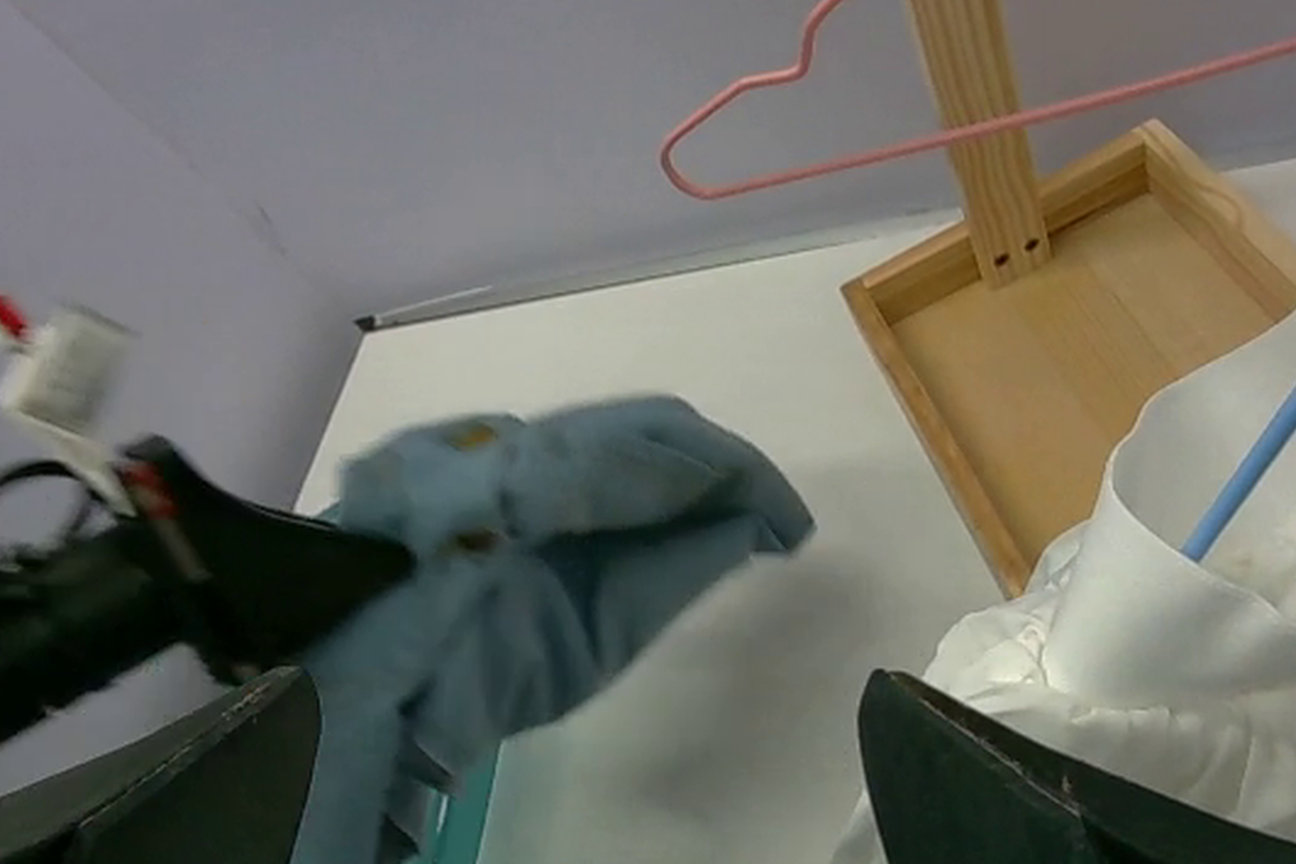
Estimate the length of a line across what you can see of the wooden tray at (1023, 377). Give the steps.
Real size ≈ 26.0 cm
Edges: (926, 445), (1201, 161)
Size in pixels = sqrt((1201 - 926)^2 + (445 - 161)^2) = 395 px
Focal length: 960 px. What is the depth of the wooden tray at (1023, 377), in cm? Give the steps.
Depth = focal length * real size / size in pixels = 960 * 26.0 / 395 = 63.2 cm
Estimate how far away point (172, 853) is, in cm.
10.1
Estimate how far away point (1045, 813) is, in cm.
8.6
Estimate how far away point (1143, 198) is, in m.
0.681
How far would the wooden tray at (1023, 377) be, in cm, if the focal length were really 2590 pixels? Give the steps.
Depth = focal length * real size / size in pixels = 2590 * 26.0 / 395 = 170.5 cm
